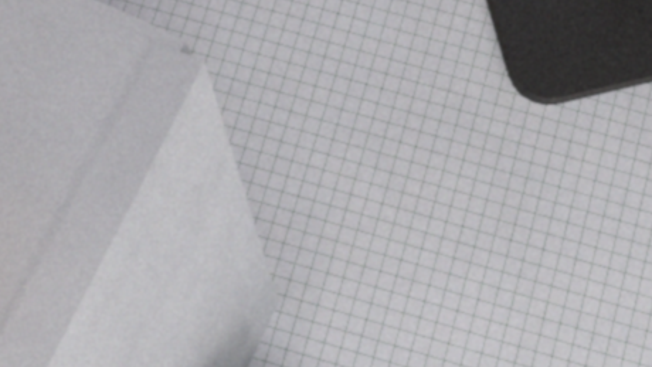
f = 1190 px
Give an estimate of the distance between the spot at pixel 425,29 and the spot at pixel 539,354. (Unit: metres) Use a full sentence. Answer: As the crow flies, the spot at pixel 425,29 to the spot at pixel 539,354 is 0.216 meters.
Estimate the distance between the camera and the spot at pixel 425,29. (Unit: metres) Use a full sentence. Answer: The spot at pixel 425,29 sits 0.758 meters from the camera.
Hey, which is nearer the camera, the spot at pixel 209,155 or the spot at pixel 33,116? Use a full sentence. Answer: Of the spot at pixel 209,155 and the spot at pixel 33,116, the shallower in depth is the spot at pixel 33,116.
